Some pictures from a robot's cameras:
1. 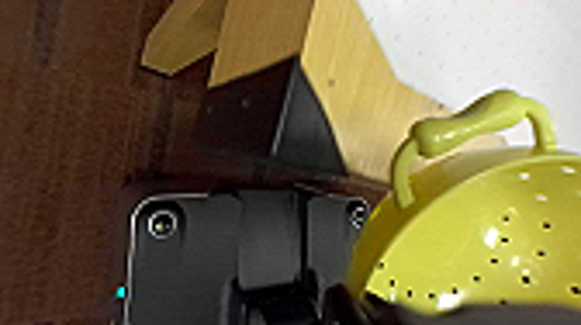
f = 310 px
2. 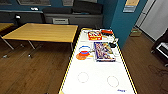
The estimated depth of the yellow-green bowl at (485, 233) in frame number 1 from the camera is 17 cm.
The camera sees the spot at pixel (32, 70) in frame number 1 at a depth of 74 cm.
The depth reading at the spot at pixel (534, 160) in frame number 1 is 13 cm.
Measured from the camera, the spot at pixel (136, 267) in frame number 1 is 62 cm away.
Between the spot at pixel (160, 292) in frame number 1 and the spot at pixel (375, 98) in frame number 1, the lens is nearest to the spot at pixel (375, 98) in frame number 1.
